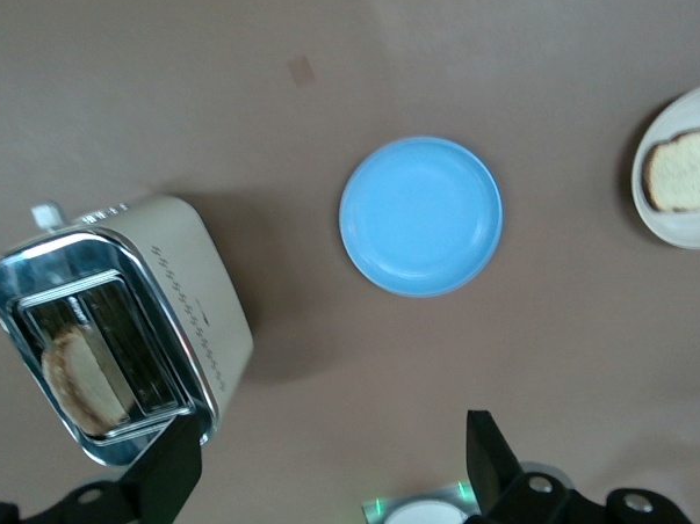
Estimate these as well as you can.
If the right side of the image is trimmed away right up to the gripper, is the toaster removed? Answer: no
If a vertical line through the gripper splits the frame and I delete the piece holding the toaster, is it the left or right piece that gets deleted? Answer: left
